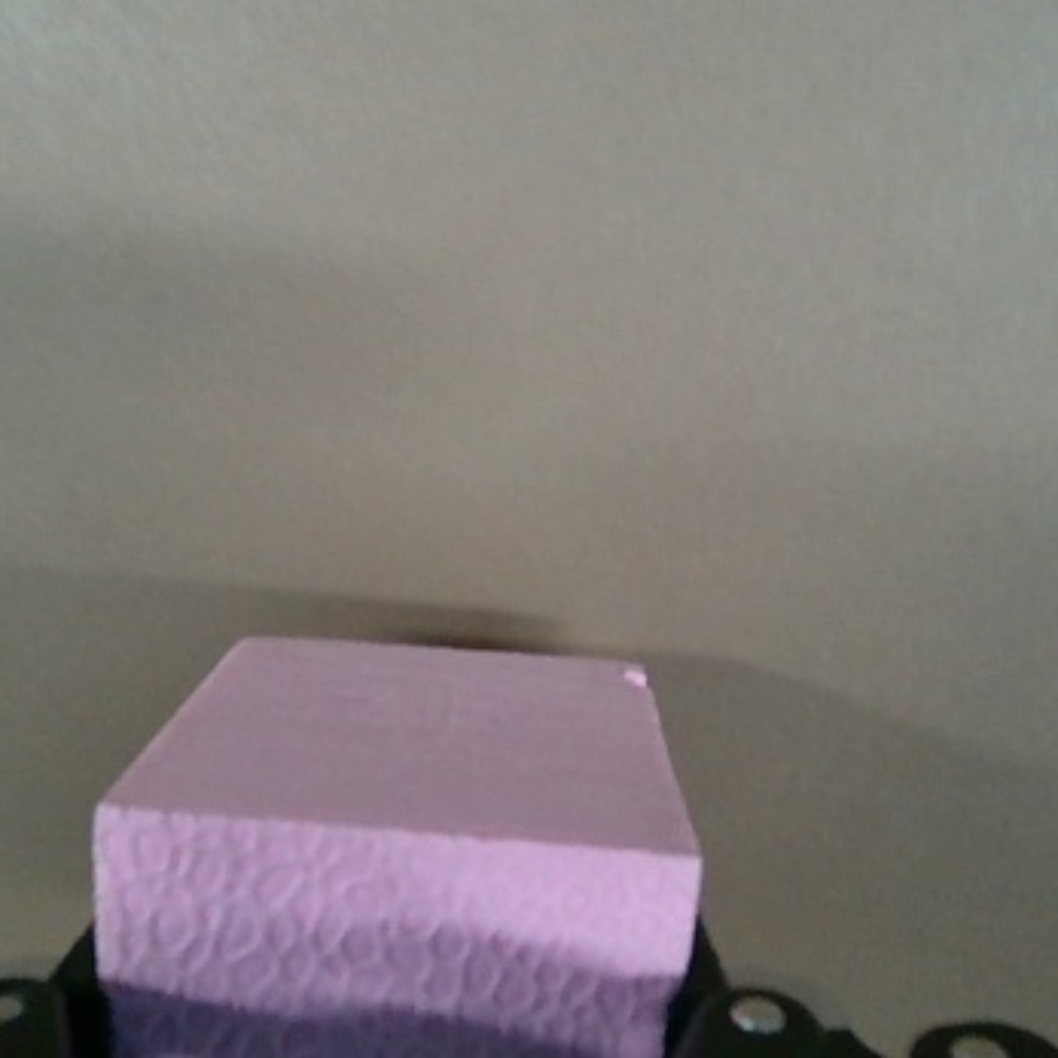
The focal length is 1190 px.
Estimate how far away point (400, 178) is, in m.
0.191
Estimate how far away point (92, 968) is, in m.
0.124
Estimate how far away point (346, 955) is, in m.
0.114
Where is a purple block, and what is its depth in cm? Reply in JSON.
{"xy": [397, 873], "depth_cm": 11.2}
